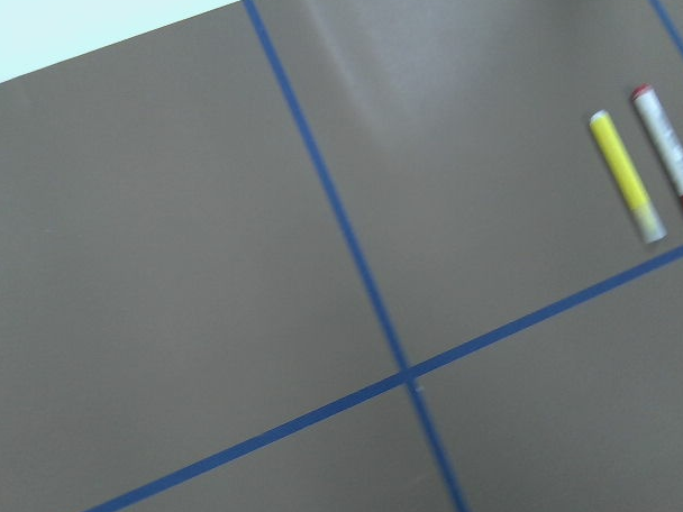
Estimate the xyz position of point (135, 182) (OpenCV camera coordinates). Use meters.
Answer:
(-0.188, -0.067, 0.473)

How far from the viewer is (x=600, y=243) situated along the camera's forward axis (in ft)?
1.597

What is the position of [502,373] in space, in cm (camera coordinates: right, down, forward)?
(14.2, 10.3, 46.0)

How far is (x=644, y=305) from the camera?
1.567 ft

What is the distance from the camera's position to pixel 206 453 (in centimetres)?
43.5

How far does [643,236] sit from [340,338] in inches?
11.77

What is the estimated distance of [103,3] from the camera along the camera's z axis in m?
0.506

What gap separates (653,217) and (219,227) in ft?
1.322

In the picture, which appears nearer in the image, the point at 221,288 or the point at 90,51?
the point at 221,288

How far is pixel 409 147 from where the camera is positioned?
49.3 cm

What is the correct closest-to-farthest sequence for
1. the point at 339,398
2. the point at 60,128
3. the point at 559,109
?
the point at 339,398 → the point at 60,128 → the point at 559,109

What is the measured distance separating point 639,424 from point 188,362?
1.302 feet

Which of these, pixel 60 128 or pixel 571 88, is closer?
pixel 60 128

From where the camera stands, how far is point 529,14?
1.751ft

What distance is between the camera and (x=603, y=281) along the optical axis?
1.572ft

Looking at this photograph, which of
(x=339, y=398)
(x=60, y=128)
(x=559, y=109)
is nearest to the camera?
(x=339, y=398)

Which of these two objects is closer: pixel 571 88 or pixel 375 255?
pixel 375 255

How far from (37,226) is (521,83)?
47.4cm

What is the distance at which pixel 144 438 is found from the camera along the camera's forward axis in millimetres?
435

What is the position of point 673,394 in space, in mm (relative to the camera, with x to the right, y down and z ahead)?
(295, 123, 464)

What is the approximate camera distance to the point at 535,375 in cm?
46.1

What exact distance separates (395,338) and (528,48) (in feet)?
1.052

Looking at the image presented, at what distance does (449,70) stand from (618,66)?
6.78 inches
